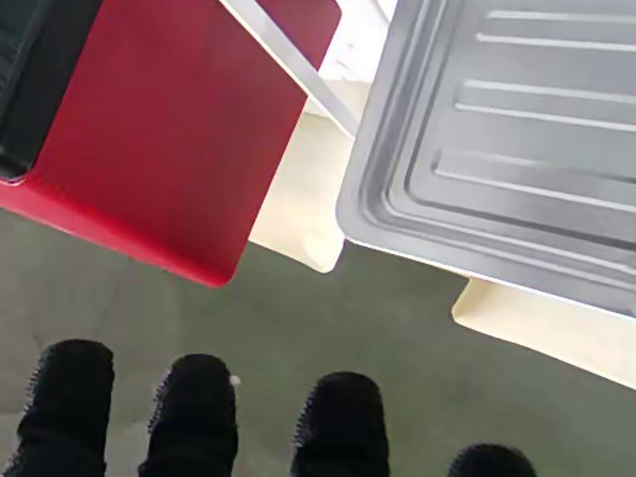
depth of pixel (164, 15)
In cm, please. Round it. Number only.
30
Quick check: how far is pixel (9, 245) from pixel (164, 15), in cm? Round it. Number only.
63
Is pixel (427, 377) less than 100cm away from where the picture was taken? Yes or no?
yes
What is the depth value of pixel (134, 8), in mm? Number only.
284
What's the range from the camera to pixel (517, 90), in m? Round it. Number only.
0.24
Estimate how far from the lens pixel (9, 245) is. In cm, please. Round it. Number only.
82
